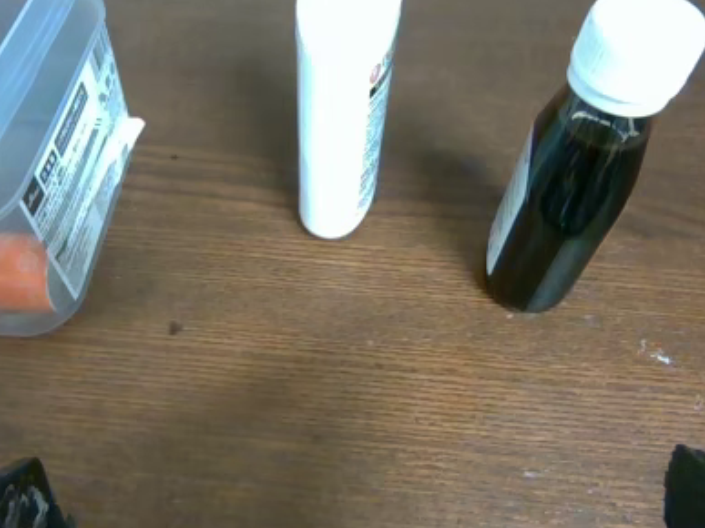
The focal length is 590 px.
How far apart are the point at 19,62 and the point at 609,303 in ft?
0.718

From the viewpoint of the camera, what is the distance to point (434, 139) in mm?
288

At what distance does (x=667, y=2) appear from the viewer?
0.158 meters

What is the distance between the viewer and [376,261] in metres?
0.244

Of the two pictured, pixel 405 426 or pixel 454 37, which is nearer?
pixel 405 426

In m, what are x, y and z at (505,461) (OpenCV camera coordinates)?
(0.052, 0.067, 0.199)

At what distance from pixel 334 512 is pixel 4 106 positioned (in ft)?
0.490

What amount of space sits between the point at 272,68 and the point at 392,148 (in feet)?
0.276

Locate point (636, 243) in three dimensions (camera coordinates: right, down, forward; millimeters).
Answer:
(122, -9, 257)

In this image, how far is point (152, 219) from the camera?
9.89 inches

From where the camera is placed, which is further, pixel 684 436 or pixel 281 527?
pixel 684 436

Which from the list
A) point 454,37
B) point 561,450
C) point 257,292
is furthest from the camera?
point 454,37

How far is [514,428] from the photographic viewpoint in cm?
20.6

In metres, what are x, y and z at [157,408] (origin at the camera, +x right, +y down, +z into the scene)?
(-0.068, 0.051, 0.203)

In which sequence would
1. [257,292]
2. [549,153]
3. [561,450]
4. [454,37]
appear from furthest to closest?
[454,37], [257,292], [561,450], [549,153]

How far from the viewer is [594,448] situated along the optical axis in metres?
0.204

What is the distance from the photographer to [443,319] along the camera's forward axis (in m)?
0.230

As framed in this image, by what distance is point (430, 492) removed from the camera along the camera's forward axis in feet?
0.630

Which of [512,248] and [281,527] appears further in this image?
[512,248]

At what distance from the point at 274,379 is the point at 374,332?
0.042 metres

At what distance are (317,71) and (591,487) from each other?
16.1 centimetres

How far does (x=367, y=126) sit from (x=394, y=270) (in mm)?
65

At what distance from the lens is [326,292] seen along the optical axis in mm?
234
